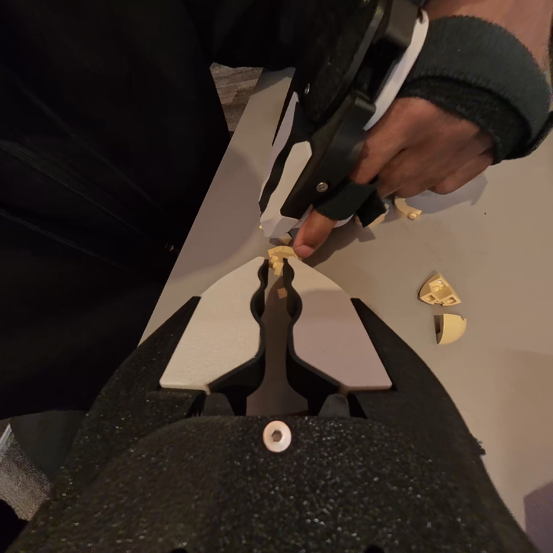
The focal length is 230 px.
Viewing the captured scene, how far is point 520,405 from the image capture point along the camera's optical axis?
124 millimetres

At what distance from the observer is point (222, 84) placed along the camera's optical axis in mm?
1985

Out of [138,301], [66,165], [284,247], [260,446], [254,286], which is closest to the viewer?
[260,446]

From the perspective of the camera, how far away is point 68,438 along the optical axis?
31.4cm

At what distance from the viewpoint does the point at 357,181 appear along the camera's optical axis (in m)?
0.120

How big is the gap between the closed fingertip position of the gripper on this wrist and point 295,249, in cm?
2.0

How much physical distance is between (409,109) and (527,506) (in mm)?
191

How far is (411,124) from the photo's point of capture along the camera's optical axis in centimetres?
10.1

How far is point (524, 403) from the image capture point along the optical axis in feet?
0.407

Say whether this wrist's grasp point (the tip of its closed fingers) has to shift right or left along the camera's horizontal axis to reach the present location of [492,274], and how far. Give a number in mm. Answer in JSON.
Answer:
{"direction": "right", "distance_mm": 141}

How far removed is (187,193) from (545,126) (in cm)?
27.6

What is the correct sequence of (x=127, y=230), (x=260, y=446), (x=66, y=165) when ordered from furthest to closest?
(x=127, y=230), (x=66, y=165), (x=260, y=446)

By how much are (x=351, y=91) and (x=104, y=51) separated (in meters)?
0.204

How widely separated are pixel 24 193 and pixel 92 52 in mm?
114

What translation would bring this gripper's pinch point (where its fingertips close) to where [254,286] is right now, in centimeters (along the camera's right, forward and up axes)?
(-1.0, -4.3, -1.4)

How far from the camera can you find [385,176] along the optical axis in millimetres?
132

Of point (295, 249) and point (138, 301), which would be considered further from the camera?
point (138, 301)

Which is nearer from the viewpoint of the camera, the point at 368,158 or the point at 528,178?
the point at 368,158

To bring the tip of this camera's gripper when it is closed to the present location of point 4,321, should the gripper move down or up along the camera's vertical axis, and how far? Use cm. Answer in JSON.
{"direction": "down", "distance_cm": 4.0}

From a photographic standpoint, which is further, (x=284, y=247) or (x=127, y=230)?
(x=127, y=230)

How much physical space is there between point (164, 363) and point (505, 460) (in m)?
0.172

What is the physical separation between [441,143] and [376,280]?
91 mm

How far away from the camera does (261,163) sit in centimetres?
26.0

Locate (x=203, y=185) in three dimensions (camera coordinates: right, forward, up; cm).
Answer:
(-8.9, 28.3, 11.1)

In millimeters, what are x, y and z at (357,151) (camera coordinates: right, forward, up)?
(35, 101, 54)

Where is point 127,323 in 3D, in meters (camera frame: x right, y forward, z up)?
(-0.149, 0.232, -0.047)

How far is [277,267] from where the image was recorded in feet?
0.426
